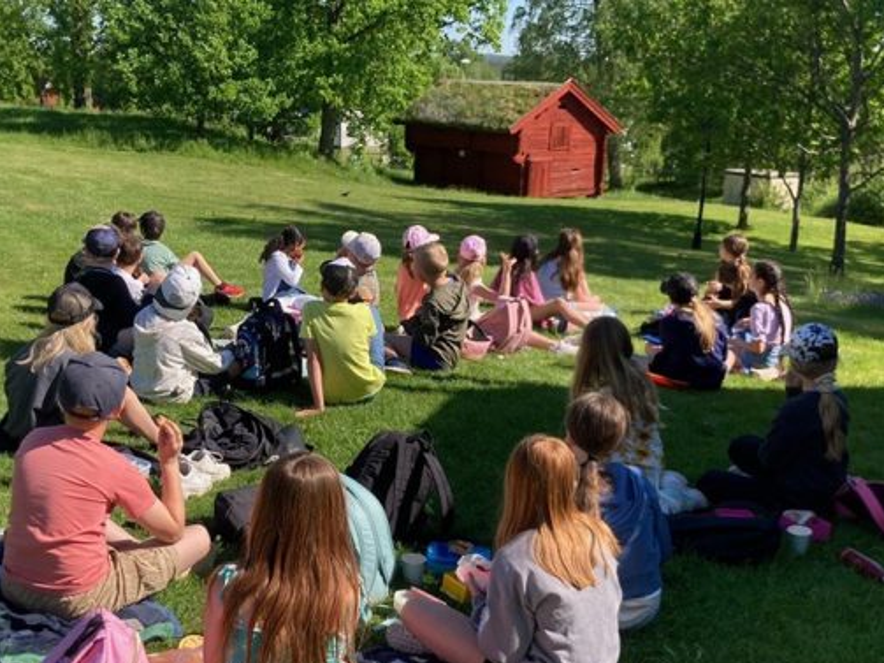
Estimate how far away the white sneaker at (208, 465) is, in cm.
690.6
